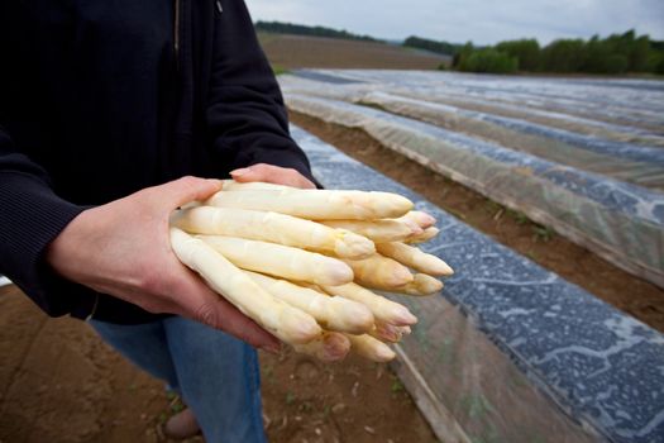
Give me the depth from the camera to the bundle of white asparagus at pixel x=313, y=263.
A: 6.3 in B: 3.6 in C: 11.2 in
C: 11.2 in
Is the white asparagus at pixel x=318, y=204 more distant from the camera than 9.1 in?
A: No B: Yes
B: Yes
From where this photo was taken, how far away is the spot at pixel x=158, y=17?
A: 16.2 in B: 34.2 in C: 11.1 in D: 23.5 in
A: 16.2 in
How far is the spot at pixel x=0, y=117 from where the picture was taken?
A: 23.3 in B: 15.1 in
B: 15.1 in
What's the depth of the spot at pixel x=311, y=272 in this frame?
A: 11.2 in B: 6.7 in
A: 11.2 in
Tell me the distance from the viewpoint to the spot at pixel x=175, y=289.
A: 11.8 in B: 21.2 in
A: 11.8 in
